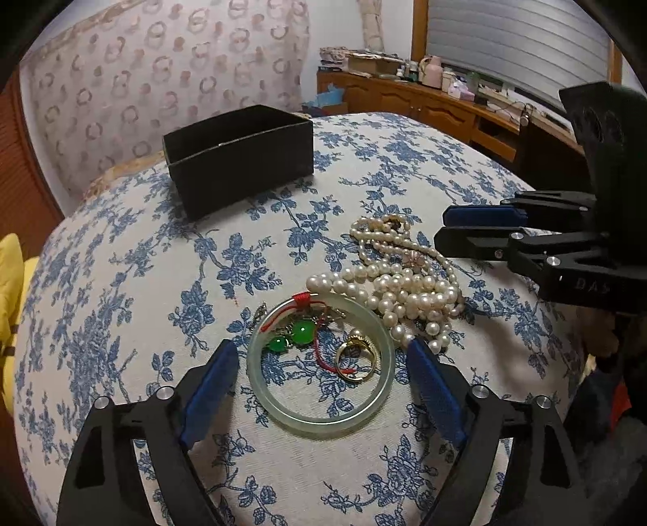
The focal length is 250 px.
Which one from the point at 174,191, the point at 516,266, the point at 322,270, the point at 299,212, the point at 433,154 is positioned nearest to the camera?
the point at 516,266

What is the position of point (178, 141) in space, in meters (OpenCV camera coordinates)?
(-0.167, -0.156, 0.222)

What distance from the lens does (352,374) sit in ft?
0.37

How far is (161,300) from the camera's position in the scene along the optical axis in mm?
138

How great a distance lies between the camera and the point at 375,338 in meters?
0.12

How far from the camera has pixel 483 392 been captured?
65mm

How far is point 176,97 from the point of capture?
1.26 meters

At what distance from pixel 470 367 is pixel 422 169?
222 mm

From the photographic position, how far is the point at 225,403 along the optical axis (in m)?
0.10

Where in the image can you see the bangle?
(322, 399)

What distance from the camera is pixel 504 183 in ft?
0.82

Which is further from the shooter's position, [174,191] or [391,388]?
[174,191]

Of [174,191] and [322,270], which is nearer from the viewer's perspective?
[322,270]

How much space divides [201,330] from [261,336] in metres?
0.04

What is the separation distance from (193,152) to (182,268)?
0.18 meters

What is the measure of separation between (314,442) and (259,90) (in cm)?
223.2

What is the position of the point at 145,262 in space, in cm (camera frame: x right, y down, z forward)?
(-14.0, -1.0, 16.0)

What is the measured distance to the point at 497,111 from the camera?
946 millimetres
